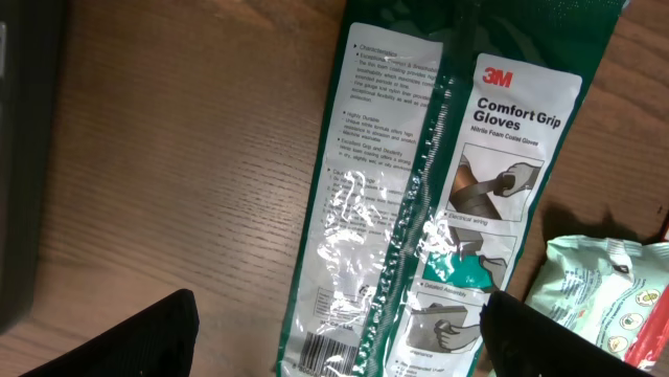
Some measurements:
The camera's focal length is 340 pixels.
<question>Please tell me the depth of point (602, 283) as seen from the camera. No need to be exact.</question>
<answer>19 centimeters.</answer>
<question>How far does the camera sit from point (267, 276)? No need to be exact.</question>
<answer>23 centimeters.</answer>
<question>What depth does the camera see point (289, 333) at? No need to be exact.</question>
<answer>23 centimeters.</answer>
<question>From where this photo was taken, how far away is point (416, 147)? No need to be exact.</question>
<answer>19 centimeters.</answer>
